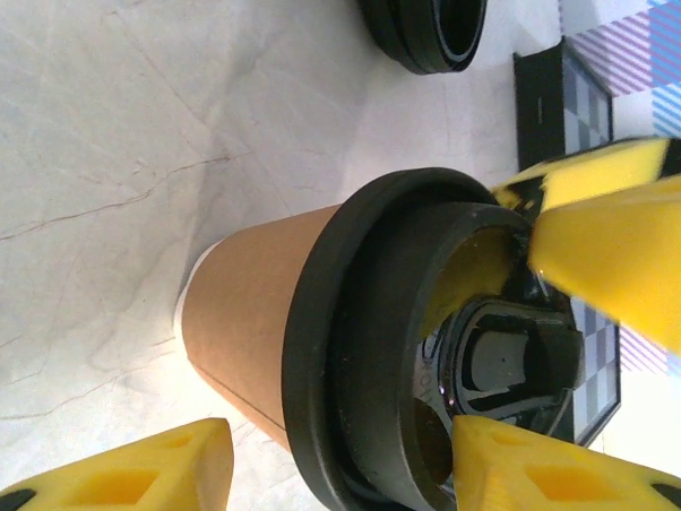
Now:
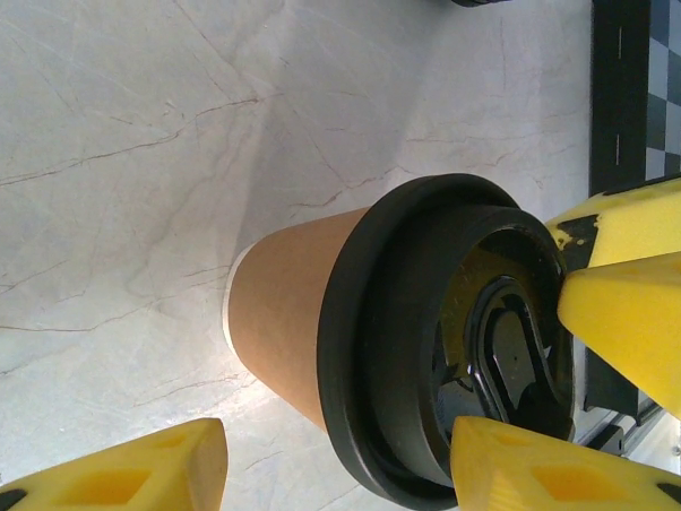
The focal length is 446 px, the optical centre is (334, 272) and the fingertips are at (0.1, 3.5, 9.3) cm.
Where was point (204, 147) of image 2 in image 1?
[175, 207]
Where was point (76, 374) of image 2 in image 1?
[27, 468]
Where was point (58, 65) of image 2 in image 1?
[20, 119]
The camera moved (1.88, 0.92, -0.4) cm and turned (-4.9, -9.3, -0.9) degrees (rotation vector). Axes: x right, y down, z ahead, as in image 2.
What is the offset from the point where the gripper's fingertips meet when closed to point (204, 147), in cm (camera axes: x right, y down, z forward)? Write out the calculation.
Same point in image 1: (175, 207)
Lens distortion: small
Corrected for the turn = (175, 207) rotated by (4.9, 9.3, 0.9) degrees = (252, 169)
Disparity in x = 252 − 204 = 48 px
Pixels from centre = 252 − 334 = -82 px
Depth = (focal length × move right − pixels from centre × move ahead) ÷ disparity = (446 × 1.88 − (-82) × (-0.4)) ÷ 48 = (838.48 − 32.8) ÷ 48 = 805.68 ÷ 48 = 16.8 cm
Right of the camera = (x − centre x) × depth ÷ focal length = (204 − 334) × 16.8 ÷ 446 = -4.9 cm
Down from the camera = (y − centre y) × depth ÷ focal length = (147 − 272) × 16.8 ÷ 446 = -4.7 cm
From the fingertips = (right, down, depth) − fingertips = (-4.9, -4.7, 16.8) − (0.1, 3.5, 9.3) = (-5.0, -8.2, 7.5) cm
Is that point where the fingertips would close? no
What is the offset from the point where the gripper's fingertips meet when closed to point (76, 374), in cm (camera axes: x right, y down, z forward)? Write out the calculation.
Same point in image 1: (27, 468)
Lens distortion: small
Corrected for the turn = (27, 468) rotated by (4.9, 9.3, 0.9) degrees = (129, 405)
Disparity in x = 129 − 76 = 53 px
Pixels from centre = 129 − 334 = -205 px
Depth = (focal length × move right − pixels from centre × move ahead) ÷ disparity = (446 × 1.88 − (-205) × (-0.4)) ÷ 53 = (838.48 − 82) ÷ 53 = 756.48 ÷ 53 = 14.3 cm
Right of the camera = (x − centre x) × depth ÷ focal length = (76 − 334) × 14.3 ÷ 446 = -8.3 cm
Down from the camera = (y − centre y) × depth ÷ focal length = (374 − 272) × 14.3 ÷ 446 = 3.3 cm
From the fingertips = (right, down, depth) − fingertips = (-8.3, 3.3, 14.3) − (0.1, 3.5, 9.3) = (-8.4, -0.2, 5.0) cm
Is that point where the fingertips would close? no
